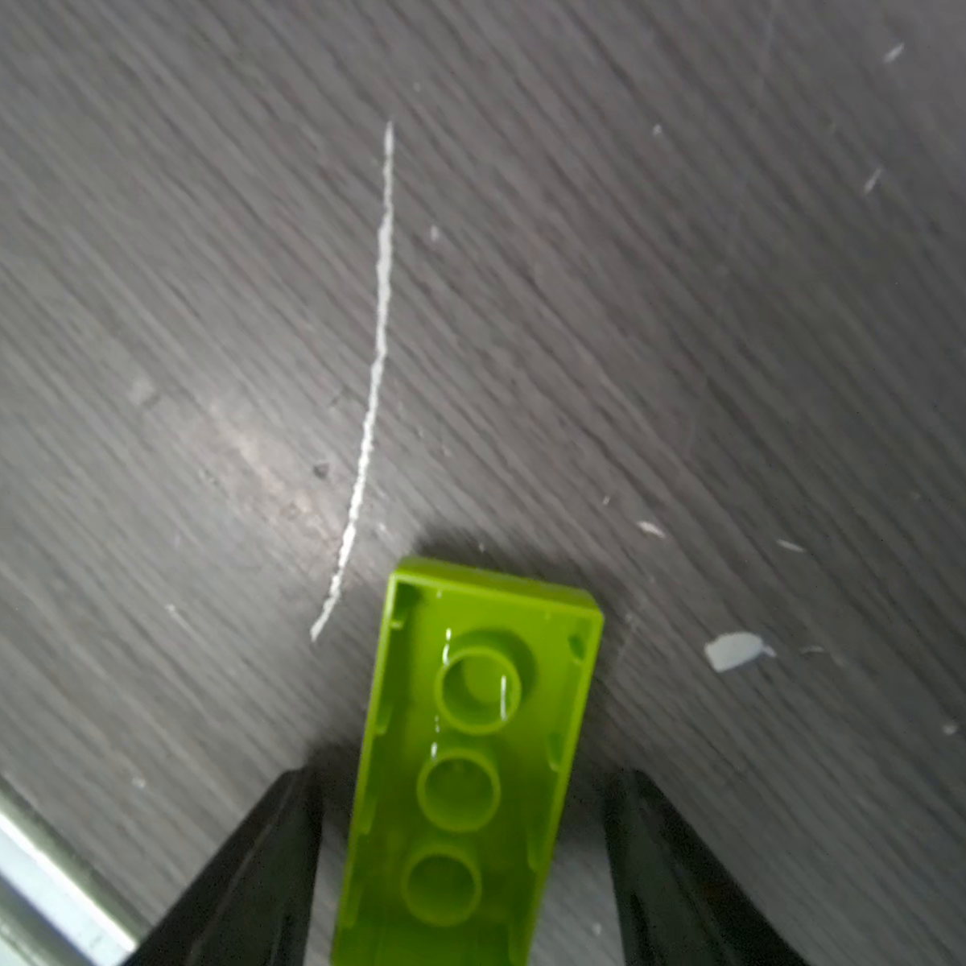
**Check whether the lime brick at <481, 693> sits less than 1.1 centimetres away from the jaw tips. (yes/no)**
No

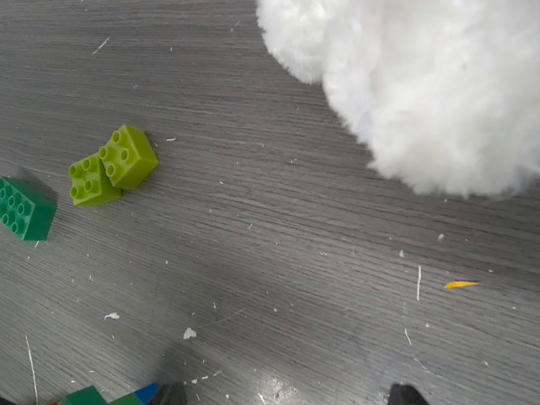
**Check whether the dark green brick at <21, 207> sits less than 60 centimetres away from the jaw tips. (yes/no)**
Yes

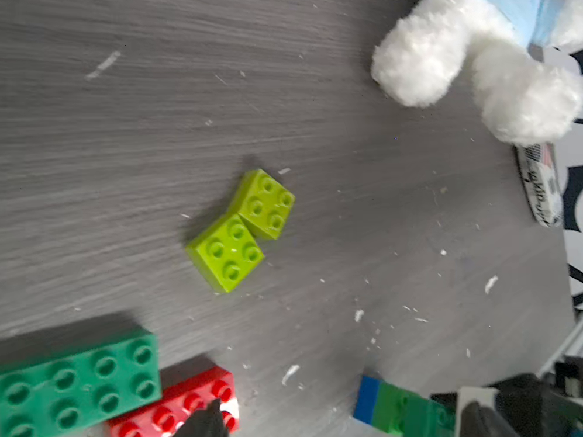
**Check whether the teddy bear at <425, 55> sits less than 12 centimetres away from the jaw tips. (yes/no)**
No

